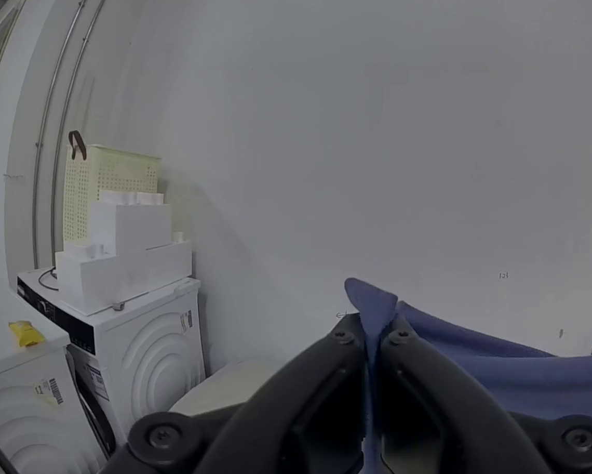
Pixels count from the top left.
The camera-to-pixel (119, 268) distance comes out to 86.0 centimetres.
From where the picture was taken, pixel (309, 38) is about 110.9 centimetres away.
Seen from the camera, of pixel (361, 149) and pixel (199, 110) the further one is pixel (199, 110).
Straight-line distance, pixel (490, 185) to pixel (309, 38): 101.2 centimetres.
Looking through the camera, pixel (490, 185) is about 95.2 centimetres away.
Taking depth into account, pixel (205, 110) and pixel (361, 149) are 76.7 centimetres apart.
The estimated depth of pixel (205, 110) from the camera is 129.6 centimetres.
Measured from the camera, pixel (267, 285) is 126.5 centimetres away.
